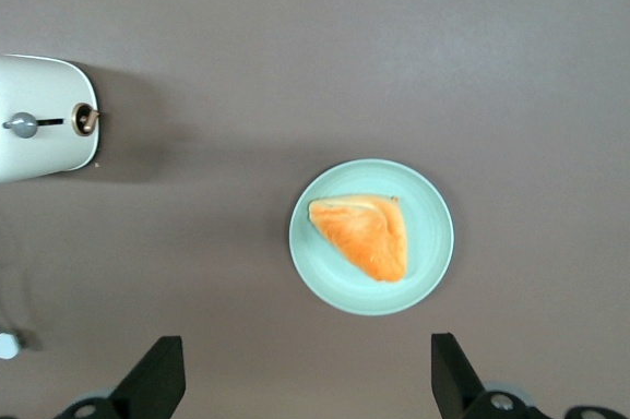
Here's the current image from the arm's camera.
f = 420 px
I need to line up with the grey knob at (x=21, y=124). How far sideways, in centimetres? -> 28.8 to the left
In the approach direction, what's the distance between the fingertips and the grey knob at (x=21, y=124), in centimetres? Leave out the unit. -> 24.6
Which vertical adjustment, up or down in the camera picture, aims the jaws straight at the grey knob at (x=21, y=124)? -> up
